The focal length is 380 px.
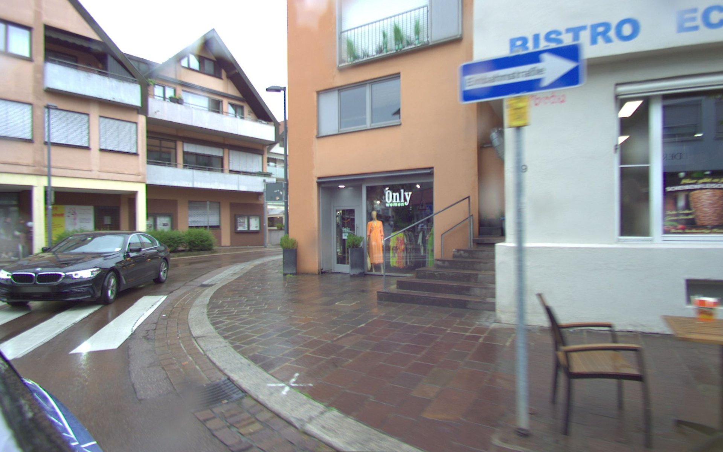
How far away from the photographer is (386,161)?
34.2 ft

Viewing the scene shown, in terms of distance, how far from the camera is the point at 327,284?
469 inches

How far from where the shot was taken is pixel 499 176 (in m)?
9.38

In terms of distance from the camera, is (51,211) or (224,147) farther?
(224,147)

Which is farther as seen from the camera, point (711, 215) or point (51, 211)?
point (51, 211)

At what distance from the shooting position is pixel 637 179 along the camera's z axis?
4.90m

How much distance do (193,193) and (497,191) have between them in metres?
19.8

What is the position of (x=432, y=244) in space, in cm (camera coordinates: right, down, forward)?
(206, 51, 1014)

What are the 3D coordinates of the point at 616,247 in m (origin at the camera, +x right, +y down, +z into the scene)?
(3.31, 0.28, 4.77)

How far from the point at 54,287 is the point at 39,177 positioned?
39.8 ft

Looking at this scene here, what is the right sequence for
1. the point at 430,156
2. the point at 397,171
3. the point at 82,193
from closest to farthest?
the point at 430,156, the point at 397,171, the point at 82,193

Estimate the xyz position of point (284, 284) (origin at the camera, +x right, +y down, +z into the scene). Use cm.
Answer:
(-218, 179, 1146)

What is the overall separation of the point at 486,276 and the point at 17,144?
1890 cm

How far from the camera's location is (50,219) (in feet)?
60.2

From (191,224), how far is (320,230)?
15.2m

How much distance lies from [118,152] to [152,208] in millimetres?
4329

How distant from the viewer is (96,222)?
65.0 ft

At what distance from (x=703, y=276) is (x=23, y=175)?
69.6ft

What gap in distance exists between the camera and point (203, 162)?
2766 centimetres

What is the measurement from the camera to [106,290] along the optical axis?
767 cm

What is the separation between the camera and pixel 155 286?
33.6 feet

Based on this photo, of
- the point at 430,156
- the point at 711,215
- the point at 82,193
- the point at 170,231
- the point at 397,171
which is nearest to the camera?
the point at 711,215

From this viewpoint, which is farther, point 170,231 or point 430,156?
point 170,231
